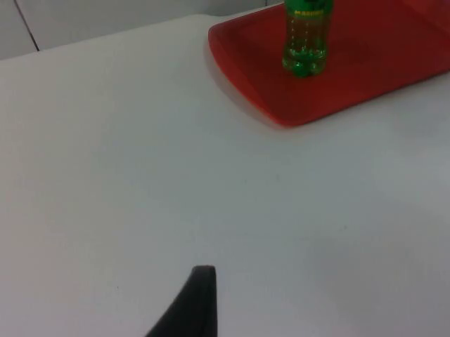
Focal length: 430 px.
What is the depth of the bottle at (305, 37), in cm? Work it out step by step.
Real size ~ 5.2 cm
Endpoints: (287, 37), (326, 38)
Size in the image = sqrt((326 - 287)**2 + (38 - 37)**2) = 39 px
Distance from the camera = focal length * real size / size in the image = 430 * 5.2 / 39 = 57.3 cm
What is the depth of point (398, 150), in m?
0.521
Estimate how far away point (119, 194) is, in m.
0.505
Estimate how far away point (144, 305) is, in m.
0.416
